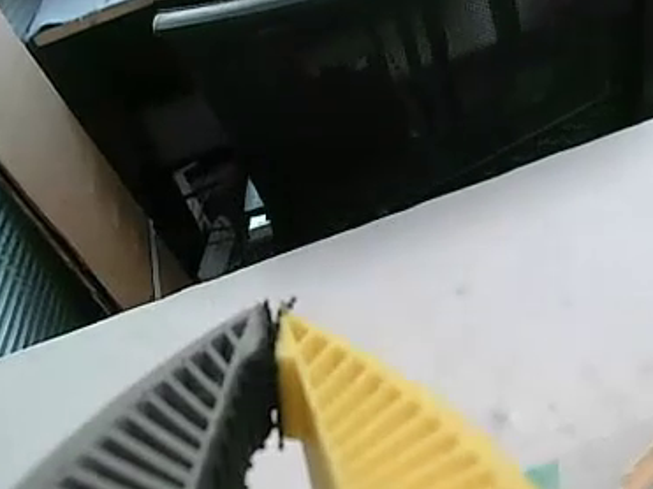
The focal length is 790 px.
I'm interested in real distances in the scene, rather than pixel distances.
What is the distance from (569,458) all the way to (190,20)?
1.367 feet

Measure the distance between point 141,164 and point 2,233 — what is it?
1.451ft

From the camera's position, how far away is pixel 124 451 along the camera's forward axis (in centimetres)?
10.0

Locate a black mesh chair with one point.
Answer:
(465,58)

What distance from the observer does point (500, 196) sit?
63.4cm

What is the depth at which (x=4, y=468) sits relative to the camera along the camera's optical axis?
567 millimetres

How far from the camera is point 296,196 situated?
0.82 m

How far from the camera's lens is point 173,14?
0.63 metres

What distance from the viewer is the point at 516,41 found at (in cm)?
70.7

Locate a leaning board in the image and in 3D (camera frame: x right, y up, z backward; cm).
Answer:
(6, 129), at (-45.5, 16.4, -112.0)

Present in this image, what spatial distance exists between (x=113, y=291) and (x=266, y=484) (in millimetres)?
782

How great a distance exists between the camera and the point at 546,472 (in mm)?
434

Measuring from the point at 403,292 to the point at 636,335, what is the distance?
162 millimetres

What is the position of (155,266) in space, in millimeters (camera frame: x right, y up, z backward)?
(-307, -39, -1433)

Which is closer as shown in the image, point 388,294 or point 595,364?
point 595,364

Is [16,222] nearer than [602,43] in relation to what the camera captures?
No

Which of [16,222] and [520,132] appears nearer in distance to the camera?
[520,132]

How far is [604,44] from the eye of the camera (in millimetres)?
742

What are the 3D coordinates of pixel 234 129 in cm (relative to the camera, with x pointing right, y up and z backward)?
(-8.7, 10.9, -74.6)
